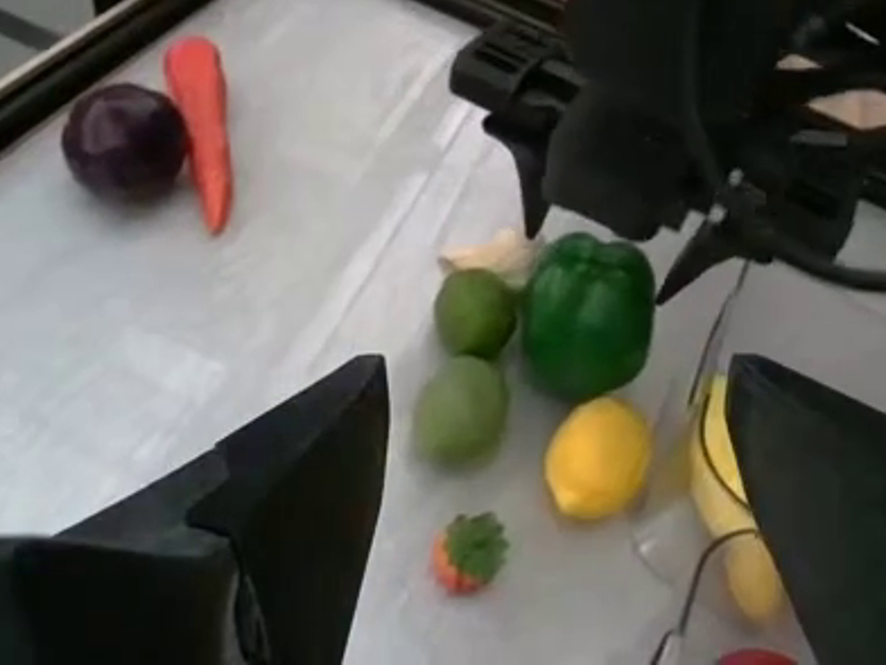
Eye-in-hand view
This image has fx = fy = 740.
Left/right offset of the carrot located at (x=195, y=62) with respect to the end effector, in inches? left: 8.0in
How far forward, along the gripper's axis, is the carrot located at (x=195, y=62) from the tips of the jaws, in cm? 39.2cm
